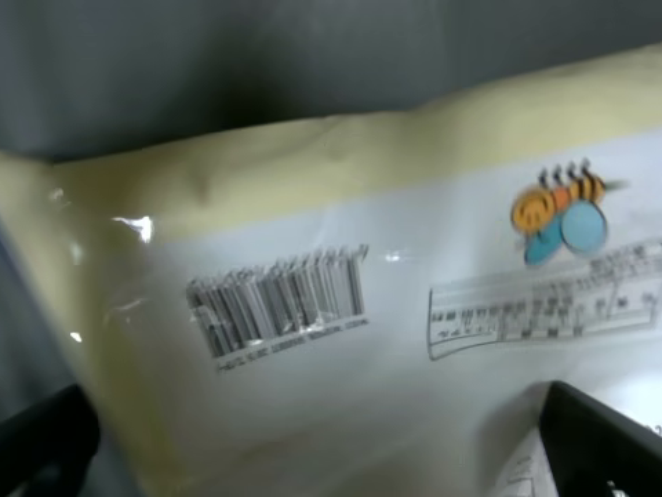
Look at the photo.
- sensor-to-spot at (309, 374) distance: 88 mm
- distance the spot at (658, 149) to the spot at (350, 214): 58 mm
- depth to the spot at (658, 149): 83 mm
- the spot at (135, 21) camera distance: 81 mm
